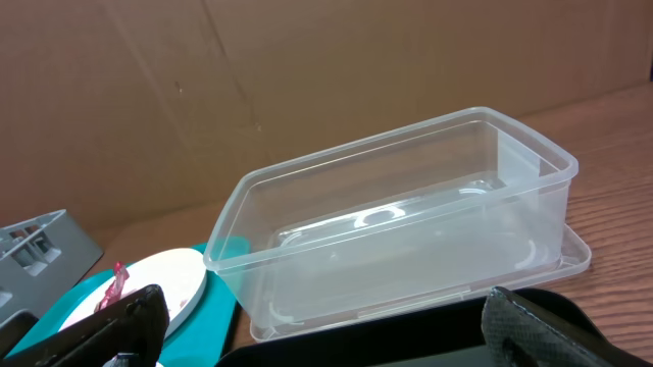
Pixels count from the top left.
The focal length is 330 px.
**L/R offset to the red wrapper from the tips? Reply in plain English.**
Laterally, the red wrapper lies away from the gripper tips by 10.8 in left.

**Checking: how far is the red wrapper from my camera right now? Reply in plain English.**
The red wrapper has a depth from the camera of 16.8 in.

